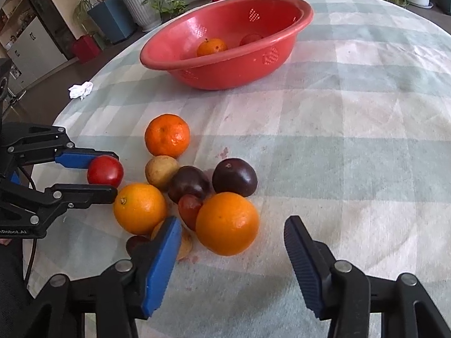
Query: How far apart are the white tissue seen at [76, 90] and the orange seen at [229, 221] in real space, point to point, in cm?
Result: That's roughly 39.9 cm.
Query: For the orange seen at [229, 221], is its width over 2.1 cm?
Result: yes
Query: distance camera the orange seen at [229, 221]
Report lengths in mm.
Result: Estimated at 123 mm.
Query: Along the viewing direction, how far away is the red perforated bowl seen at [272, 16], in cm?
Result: Around 25.5 cm.
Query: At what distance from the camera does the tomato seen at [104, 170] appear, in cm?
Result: I'd say 17.2 cm.
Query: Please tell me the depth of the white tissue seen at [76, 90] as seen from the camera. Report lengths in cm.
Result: The white tissue seen at [76, 90] sits about 35.5 cm away.
